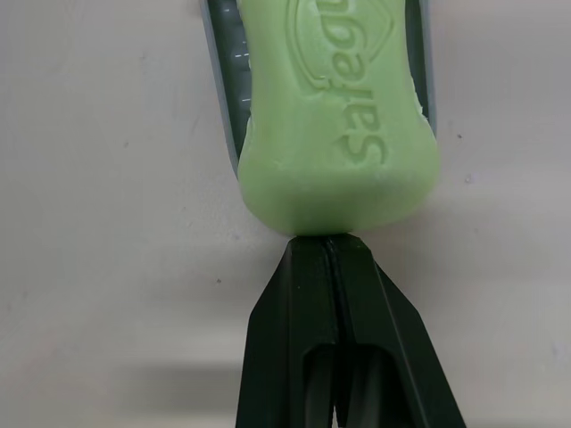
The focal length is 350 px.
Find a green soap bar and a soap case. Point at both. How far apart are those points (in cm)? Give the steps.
Green soap bar: at (340, 156), depth ≈ 7.3 cm
Soap case: at (220, 15), depth ≈ 9.4 cm
Offset across the image ≈ 5.1 cm
Depth offset = 9.4 - 7.3 = 2.1 cm
Straight-line distance = sqrt(offset across the image^2 + depth offset^2) = sqrt(5.1^2 + 2.1^2) = 5.5 cm
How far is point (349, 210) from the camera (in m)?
0.079
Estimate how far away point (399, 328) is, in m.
0.061
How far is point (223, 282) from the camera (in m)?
0.108
